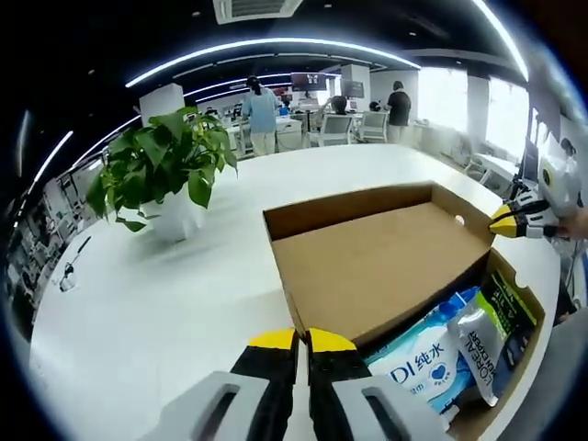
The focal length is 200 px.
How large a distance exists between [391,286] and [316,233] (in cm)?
11.2

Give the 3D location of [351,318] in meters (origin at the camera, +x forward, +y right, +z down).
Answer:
(0.150, 0.040, 0.066)

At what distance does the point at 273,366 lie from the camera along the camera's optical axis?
0.069m

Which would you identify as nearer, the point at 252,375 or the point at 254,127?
the point at 252,375

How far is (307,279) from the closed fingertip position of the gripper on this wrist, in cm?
6.6

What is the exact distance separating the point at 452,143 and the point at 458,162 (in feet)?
1.533

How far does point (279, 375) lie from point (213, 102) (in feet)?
22.023

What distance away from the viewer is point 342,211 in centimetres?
25.2

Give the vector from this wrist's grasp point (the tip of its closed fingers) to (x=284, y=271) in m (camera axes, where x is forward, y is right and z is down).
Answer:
(0.076, -0.017, -0.017)

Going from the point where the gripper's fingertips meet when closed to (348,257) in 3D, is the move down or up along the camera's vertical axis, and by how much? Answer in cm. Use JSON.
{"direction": "up", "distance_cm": 3.1}

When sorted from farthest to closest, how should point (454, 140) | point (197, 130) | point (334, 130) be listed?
point (454, 140) → point (334, 130) → point (197, 130)

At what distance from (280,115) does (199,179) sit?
515.8 cm

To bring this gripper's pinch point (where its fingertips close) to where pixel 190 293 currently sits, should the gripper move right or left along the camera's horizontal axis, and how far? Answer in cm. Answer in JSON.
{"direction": "left", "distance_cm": 19.0}

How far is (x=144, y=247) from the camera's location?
0.391 meters

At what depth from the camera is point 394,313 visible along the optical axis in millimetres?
146

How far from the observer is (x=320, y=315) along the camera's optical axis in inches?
6.20

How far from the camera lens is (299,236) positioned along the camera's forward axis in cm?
24.1

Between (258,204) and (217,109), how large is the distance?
6070 mm

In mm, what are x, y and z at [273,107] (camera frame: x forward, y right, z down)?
(2124, -402, -1764)

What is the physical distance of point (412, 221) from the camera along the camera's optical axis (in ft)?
0.798

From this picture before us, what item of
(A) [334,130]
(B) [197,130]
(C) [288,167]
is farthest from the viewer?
(A) [334,130]

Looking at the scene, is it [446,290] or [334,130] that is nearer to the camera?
[446,290]

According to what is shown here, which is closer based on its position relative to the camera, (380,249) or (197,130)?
(380,249)

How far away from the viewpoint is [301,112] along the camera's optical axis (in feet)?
9.596

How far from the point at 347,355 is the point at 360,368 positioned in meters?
0.012

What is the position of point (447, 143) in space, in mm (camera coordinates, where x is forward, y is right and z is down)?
(3151, 3350, -2219)

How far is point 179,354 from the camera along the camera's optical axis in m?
0.197
